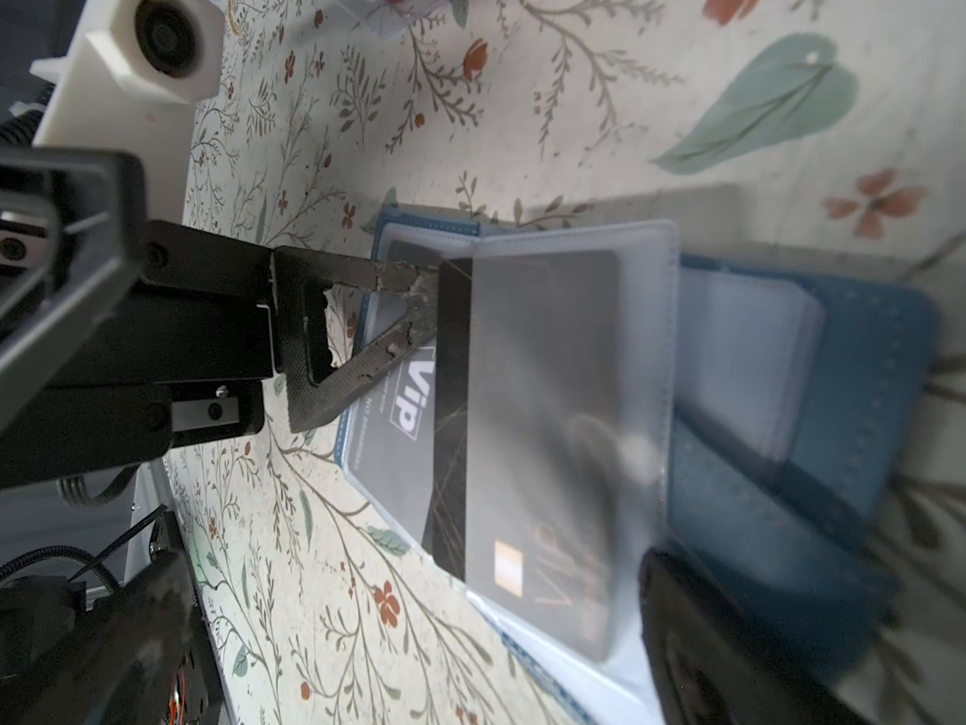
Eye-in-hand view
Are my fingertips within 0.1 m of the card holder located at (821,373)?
yes
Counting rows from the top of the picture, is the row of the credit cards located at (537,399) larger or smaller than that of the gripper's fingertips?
The row number is smaller for the credit cards located at (537,399).
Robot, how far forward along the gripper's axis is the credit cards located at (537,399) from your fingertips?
Approx. 30 mm.
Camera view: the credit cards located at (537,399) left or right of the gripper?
I'd say right.
